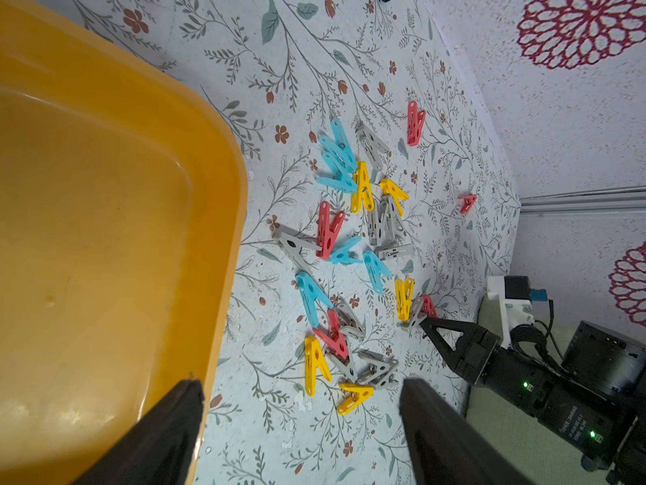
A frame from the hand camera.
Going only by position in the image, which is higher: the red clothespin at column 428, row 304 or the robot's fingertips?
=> the red clothespin at column 428, row 304
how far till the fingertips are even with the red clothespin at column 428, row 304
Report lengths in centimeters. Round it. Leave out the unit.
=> 29
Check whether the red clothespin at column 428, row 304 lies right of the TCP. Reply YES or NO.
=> YES
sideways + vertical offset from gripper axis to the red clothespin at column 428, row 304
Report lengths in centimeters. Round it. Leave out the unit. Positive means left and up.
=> [-20, -20]
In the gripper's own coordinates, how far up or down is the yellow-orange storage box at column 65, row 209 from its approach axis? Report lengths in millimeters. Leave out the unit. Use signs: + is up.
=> 31
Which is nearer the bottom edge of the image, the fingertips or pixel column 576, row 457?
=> pixel column 576, row 457
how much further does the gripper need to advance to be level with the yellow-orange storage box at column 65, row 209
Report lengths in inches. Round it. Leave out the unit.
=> 4
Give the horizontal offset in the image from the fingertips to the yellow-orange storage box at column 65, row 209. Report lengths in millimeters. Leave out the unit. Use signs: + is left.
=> 144
